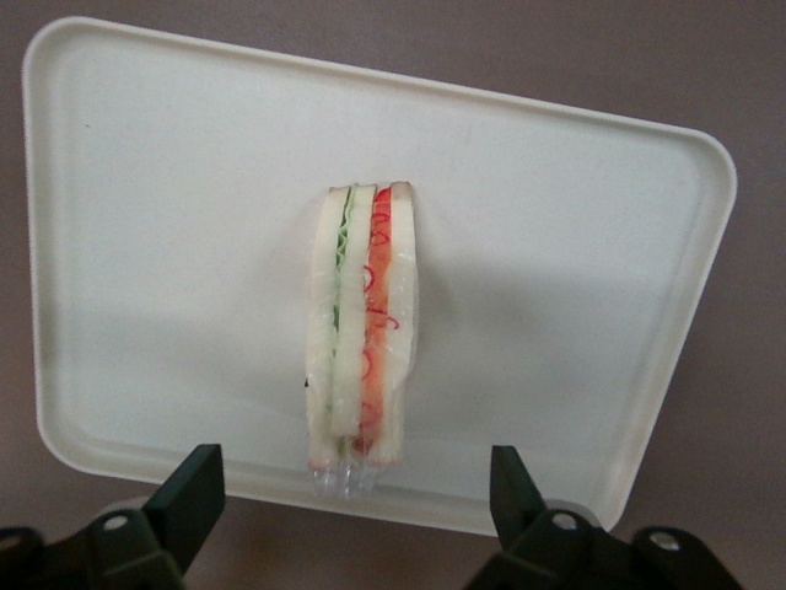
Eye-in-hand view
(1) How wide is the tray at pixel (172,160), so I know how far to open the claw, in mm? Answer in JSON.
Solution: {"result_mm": 273}
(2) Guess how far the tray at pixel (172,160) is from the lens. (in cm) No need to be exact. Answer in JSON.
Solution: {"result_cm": 26}
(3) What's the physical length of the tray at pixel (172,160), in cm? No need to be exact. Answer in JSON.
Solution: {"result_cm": 39}
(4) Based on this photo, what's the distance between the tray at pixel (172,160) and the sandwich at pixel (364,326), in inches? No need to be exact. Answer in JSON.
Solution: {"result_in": 6}
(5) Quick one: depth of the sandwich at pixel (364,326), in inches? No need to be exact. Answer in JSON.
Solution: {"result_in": 8}
